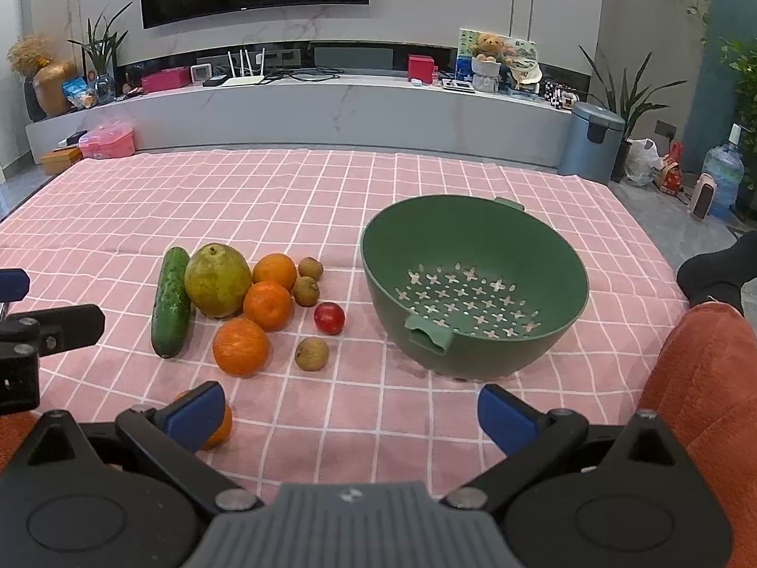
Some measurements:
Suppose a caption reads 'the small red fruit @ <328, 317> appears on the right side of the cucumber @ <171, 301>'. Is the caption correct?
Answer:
yes
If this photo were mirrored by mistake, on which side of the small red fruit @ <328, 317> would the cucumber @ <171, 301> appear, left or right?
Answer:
right
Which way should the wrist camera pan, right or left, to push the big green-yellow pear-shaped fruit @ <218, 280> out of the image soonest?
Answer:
right
